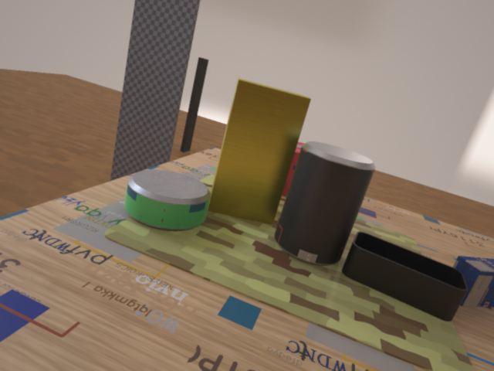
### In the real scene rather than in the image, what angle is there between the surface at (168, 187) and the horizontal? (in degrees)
About 0°.

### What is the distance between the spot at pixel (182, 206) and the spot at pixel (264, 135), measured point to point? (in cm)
About 12 cm.

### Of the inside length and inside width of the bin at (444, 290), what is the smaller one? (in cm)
About 5 cm.

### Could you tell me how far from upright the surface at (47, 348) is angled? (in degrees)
About 90°.

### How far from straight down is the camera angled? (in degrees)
About 72°.

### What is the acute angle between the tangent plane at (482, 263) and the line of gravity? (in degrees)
About 90°.

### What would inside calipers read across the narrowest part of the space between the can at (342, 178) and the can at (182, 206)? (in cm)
About 8 cm.

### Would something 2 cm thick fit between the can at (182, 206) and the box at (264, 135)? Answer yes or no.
No.

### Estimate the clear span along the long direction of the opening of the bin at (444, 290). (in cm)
About 10 cm.

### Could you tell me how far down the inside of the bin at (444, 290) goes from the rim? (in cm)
About 3 cm.

